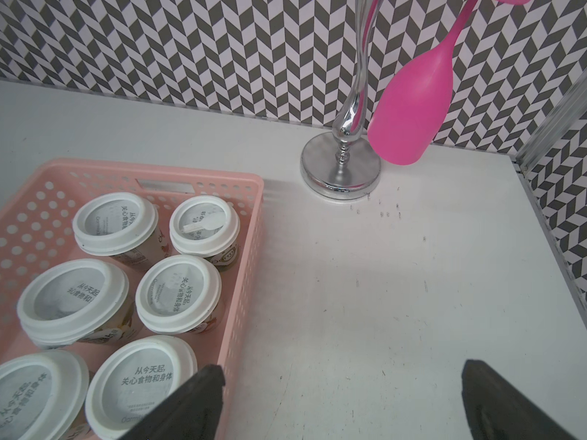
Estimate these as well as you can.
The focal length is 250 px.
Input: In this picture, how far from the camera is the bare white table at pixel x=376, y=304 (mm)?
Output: 315 mm
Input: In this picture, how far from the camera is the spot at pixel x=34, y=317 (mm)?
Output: 237 mm
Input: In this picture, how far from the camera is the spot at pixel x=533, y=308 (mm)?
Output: 310 mm
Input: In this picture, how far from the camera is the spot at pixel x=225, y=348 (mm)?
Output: 217 mm
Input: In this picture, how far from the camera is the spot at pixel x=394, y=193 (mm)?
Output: 427 mm
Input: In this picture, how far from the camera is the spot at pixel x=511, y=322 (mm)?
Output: 300 mm
